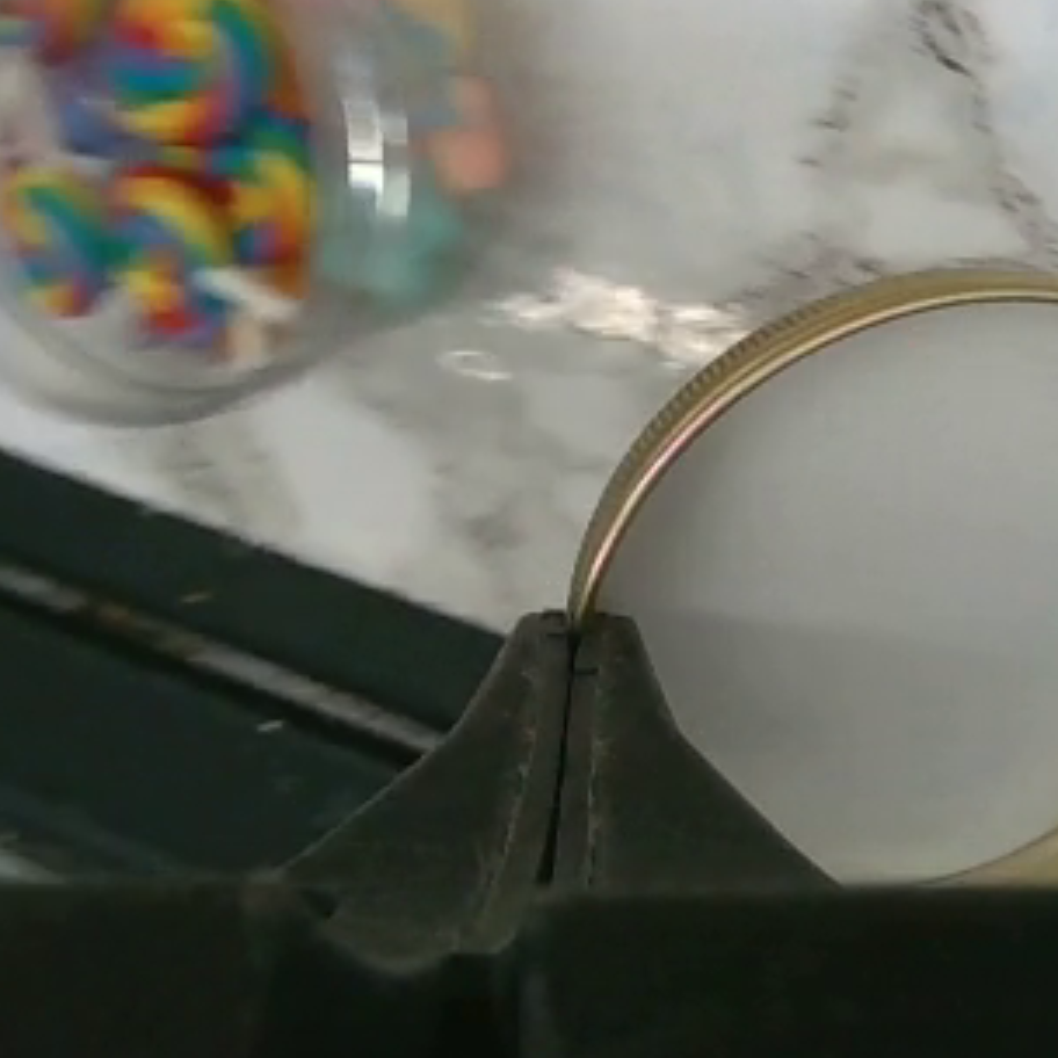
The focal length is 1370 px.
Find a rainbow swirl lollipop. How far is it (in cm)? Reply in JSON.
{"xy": [46, 207], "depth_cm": 20.2}
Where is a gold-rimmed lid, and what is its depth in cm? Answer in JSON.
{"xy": [958, 551], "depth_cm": 14.7}
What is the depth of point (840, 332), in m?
0.13
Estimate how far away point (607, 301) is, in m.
0.23
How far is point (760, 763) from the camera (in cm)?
15.0
